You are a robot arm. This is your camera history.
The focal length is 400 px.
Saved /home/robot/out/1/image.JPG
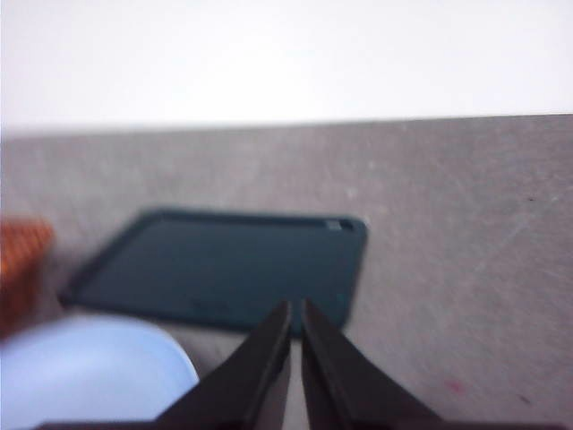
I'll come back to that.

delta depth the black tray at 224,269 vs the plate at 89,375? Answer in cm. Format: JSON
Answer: {"value_cm": 7.9}
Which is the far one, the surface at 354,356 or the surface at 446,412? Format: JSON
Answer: {"value": "surface at 446,412"}
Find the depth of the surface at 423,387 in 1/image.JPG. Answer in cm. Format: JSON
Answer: {"value_cm": 25.0}
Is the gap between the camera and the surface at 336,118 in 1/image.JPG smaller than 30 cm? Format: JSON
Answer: {"value": false}
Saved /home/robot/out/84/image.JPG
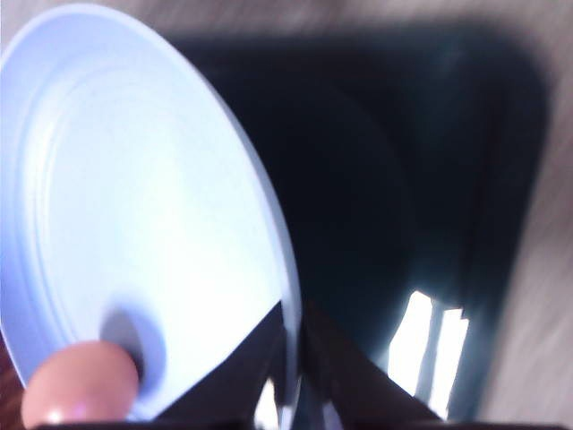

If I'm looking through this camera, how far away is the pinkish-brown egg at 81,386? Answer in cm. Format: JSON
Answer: {"value_cm": 16.4}
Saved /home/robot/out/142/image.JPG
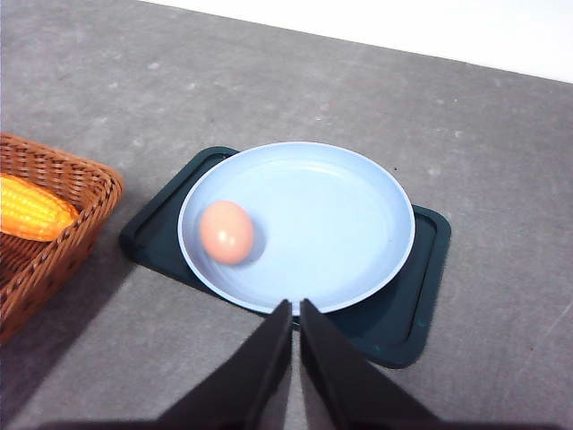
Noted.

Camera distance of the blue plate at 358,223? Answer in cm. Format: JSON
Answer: {"value_cm": 36.8}
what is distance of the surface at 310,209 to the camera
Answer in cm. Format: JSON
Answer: {"value_cm": 38.2}
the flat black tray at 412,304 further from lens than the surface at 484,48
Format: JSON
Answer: {"value": false}
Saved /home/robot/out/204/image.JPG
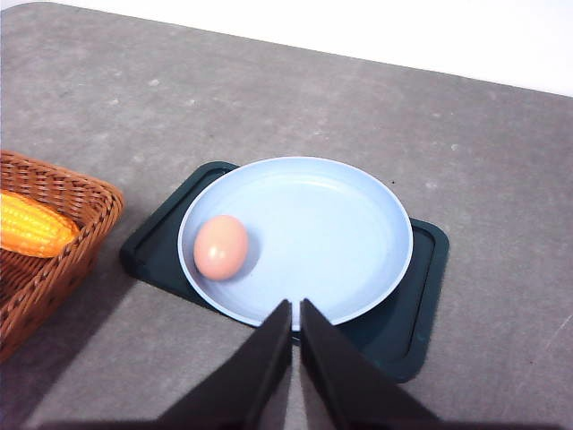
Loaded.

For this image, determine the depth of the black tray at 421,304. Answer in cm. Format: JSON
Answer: {"value_cm": 32.9}
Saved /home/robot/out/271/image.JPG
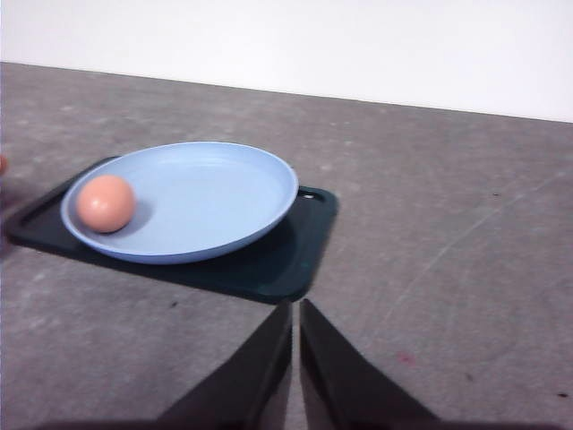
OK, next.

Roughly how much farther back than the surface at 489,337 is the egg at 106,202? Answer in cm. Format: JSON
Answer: {"value_cm": 4.9}
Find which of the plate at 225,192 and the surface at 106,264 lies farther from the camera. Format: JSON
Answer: {"value": "plate at 225,192"}
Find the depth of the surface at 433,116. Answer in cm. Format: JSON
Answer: {"value_cm": 66.0}
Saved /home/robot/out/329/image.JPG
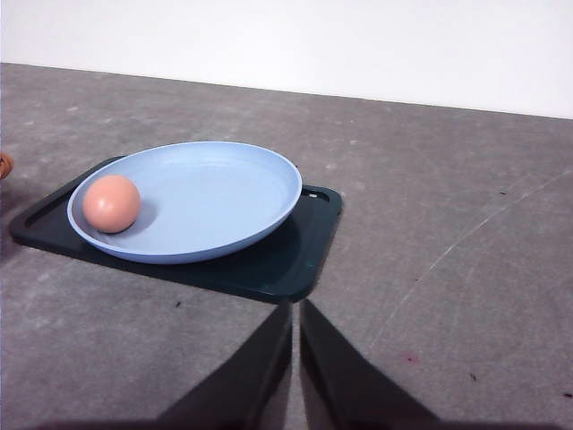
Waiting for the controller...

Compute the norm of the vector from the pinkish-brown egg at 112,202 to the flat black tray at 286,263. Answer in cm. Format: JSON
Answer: {"value_cm": 14.7}
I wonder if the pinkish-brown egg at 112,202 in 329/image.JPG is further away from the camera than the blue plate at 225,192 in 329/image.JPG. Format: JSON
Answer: {"value": false}
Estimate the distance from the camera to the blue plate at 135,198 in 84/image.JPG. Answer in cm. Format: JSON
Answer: {"value_cm": 16.9}
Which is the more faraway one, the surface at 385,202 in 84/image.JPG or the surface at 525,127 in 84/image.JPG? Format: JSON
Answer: {"value": "surface at 385,202 in 84/image.JPG"}
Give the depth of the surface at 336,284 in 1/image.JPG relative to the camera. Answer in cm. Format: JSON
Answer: {"value_cm": 33.3}
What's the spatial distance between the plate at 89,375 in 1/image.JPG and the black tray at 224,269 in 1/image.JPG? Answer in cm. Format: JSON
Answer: {"value_cm": 13.1}
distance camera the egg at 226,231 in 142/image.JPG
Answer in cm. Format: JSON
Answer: {"value_cm": 31.9}
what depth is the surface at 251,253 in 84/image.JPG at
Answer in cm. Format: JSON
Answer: {"value_cm": 13.2}
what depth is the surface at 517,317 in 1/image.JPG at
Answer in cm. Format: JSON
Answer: {"value_cm": 29.0}
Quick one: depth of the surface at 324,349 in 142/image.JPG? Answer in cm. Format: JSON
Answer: {"value_cm": 9.0}
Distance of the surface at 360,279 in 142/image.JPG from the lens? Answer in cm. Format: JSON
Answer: {"value_cm": 32.4}
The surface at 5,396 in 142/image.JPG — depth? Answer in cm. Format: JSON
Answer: {"value_cm": 26.7}
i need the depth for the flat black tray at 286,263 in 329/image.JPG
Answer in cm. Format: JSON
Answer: {"value_cm": 32.1}
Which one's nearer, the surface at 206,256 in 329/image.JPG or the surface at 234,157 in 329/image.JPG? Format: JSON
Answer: {"value": "surface at 206,256 in 329/image.JPG"}
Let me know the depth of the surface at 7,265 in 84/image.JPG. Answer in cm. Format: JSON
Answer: {"value_cm": 20.8}
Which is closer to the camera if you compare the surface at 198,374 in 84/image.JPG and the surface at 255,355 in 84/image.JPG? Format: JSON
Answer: {"value": "surface at 255,355 in 84/image.JPG"}
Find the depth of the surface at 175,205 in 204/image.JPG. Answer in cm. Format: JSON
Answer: {"value_cm": 40.1}
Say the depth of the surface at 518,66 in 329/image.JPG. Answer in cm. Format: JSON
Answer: {"value_cm": 63.2}
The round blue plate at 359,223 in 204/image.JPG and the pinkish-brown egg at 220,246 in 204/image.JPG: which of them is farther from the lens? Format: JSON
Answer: {"value": "round blue plate"}
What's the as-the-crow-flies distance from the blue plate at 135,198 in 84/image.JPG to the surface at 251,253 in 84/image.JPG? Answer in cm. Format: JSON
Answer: {"value_cm": 6.7}
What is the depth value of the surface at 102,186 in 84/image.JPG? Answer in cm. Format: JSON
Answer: {"value_cm": 18.1}
